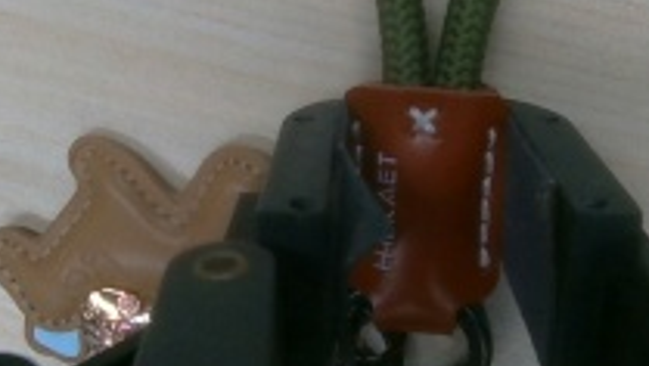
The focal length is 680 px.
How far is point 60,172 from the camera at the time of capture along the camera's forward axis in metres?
0.13

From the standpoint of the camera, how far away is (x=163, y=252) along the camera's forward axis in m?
0.12

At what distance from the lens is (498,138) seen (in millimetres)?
88

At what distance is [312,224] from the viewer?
72mm

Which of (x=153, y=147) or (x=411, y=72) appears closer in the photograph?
(x=411, y=72)

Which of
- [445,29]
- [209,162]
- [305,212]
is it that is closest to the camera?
[305,212]

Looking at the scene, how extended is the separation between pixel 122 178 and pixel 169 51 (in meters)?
0.02

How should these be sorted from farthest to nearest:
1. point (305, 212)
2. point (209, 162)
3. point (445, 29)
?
point (209, 162) > point (445, 29) > point (305, 212)

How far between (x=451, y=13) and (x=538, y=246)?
37mm

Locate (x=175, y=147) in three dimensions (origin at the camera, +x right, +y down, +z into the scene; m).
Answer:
(-0.027, -0.007, 0.124)

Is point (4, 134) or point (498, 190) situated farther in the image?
point (4, 134)

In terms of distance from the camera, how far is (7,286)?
5.18 inches

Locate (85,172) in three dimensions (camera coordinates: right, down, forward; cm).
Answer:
(-4.3, -0.2, 12.3)

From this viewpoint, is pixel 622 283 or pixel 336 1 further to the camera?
pixel 336 1

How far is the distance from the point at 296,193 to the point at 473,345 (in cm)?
5.0

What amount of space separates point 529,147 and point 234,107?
57 millimetres

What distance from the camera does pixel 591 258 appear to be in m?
0.07

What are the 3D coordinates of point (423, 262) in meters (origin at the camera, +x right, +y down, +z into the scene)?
(0.013, 0.010, 0.090)

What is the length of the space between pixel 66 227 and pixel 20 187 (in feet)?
0.05

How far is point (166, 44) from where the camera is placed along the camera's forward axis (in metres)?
0.12

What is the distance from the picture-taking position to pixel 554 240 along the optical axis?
2.96 inches

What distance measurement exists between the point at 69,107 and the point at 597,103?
93 mm

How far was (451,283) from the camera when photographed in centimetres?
9.1
